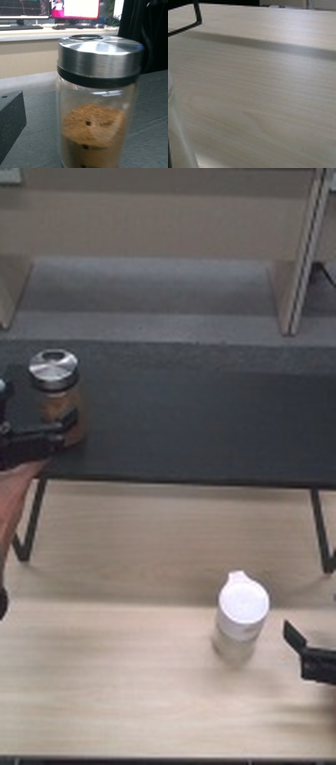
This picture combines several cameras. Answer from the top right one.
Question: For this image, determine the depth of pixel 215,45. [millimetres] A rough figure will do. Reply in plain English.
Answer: From the viewpoint of this photo, pixel 215,45 is 485 mm away.

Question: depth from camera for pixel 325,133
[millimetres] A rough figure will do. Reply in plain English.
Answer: The camera depth at pixel 325,133 is 252 mm.

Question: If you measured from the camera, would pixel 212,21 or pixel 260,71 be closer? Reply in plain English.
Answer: From the camera's viewpoint, the closer of pixel 212,21 and pixel 260,71 is pixel 260,71.

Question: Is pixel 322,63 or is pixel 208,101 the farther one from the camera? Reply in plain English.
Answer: Comparing pixel 208,101 and pixel 322,63, the more distant object is pixel 322,63.

